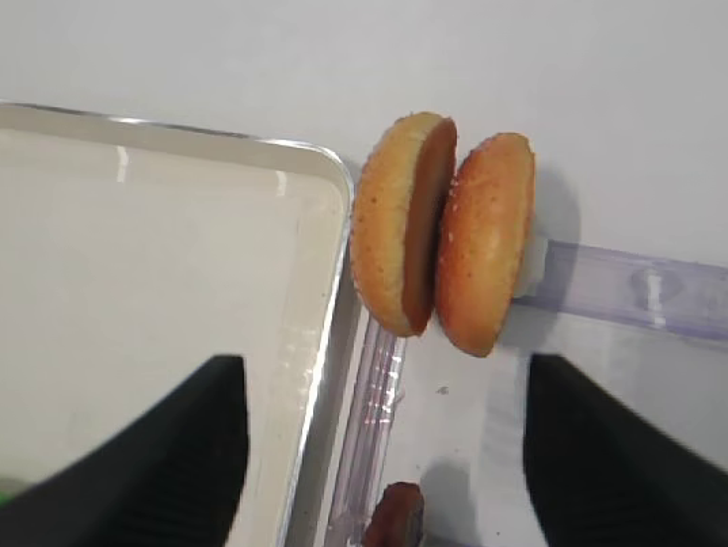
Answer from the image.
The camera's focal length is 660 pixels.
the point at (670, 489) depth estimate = 3 inches.
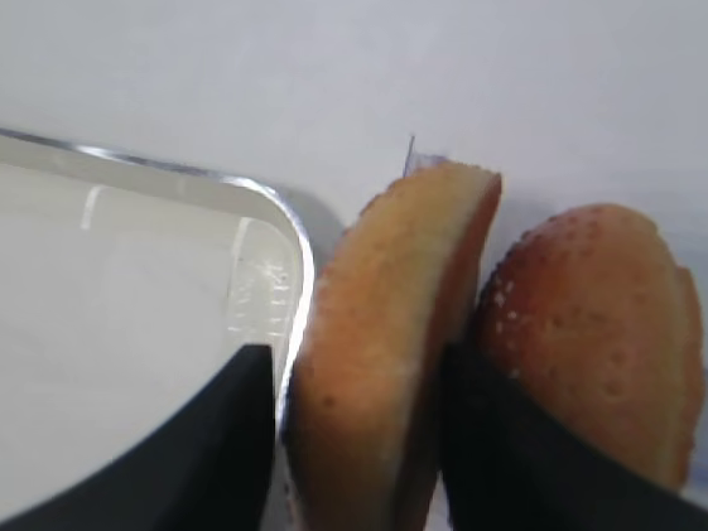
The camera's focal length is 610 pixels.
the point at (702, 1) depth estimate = 7 inches.
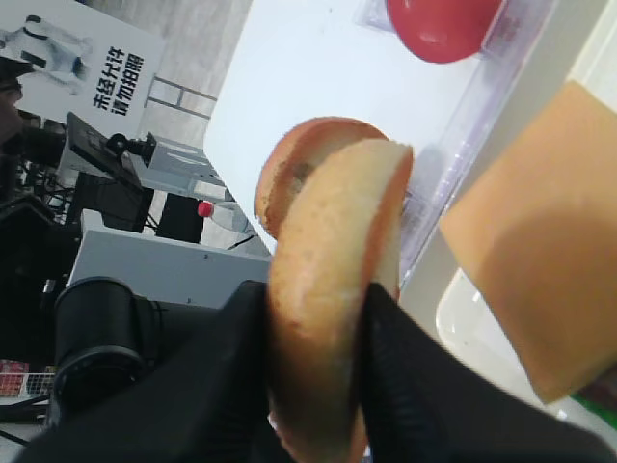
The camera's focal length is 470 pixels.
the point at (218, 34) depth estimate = 128 inches.
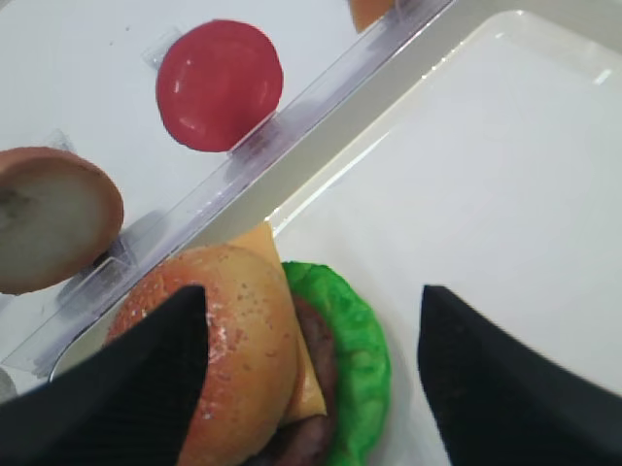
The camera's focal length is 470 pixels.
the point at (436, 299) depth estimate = 4 inches.
